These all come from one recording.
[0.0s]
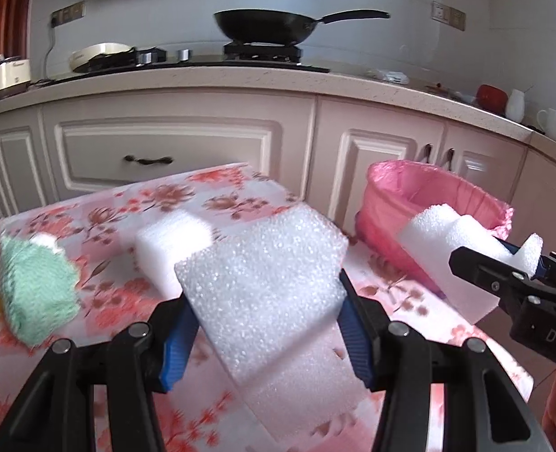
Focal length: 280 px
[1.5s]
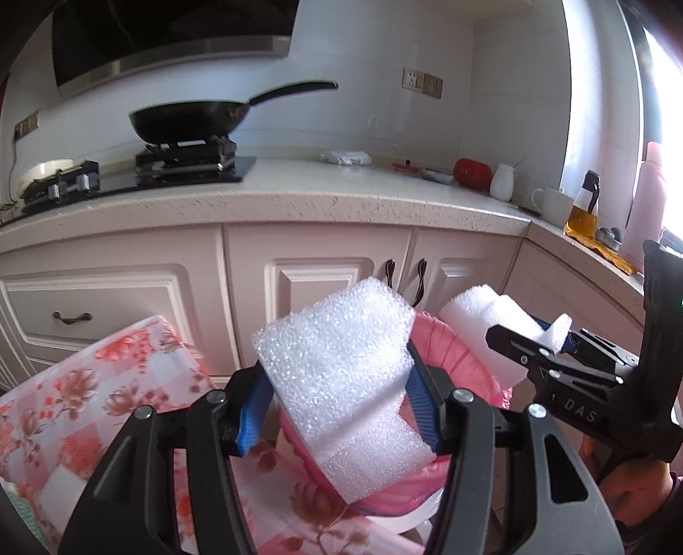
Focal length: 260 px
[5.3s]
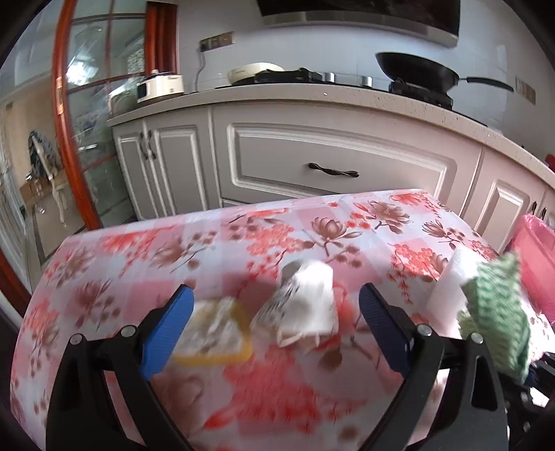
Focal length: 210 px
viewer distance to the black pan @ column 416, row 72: 15.7 inches.
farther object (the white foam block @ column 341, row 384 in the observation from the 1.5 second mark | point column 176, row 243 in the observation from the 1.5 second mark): Point column 176, row 243 in the observation from the 1.5 second mark.
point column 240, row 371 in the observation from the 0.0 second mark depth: 3.4 inches.
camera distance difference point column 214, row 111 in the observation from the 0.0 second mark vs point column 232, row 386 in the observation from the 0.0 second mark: 13.1 inches.
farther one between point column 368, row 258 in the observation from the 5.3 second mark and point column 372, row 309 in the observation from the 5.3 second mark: Point column 368, row 258 in the observation from the 5.3 second mark.
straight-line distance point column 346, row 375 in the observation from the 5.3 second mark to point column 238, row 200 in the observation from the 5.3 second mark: 24.8 inches.
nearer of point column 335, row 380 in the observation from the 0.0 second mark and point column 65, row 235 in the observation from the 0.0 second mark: Point column 335, row 380 in the observation from the 0.0 second mark.
